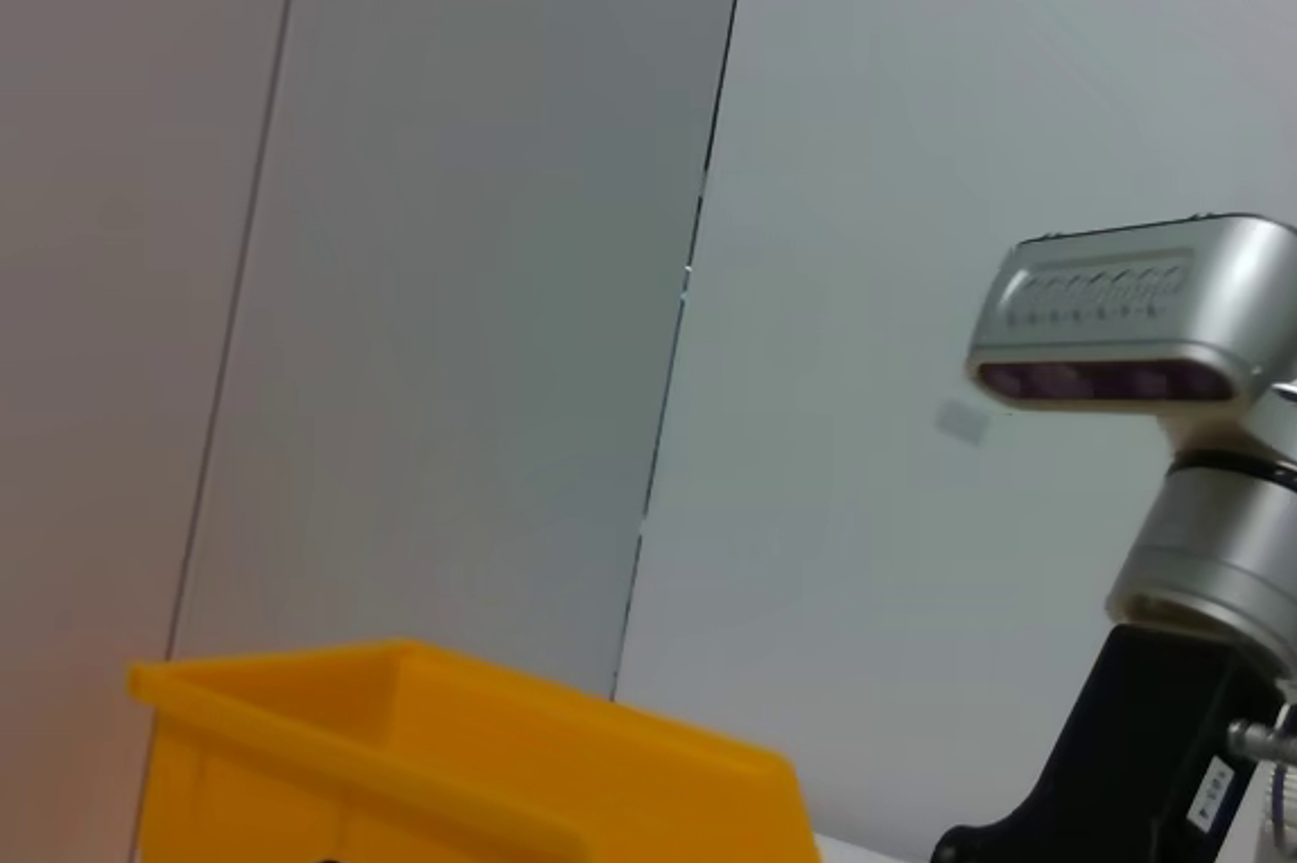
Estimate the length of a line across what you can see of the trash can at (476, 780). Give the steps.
Real size ≈ 21.8 cm
Edge pixels: (148, 780), (796, 780)
Apparent size = 796 - 148 = 648 px
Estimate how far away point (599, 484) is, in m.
0.85
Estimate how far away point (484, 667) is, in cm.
55.6
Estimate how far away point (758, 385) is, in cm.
89.5
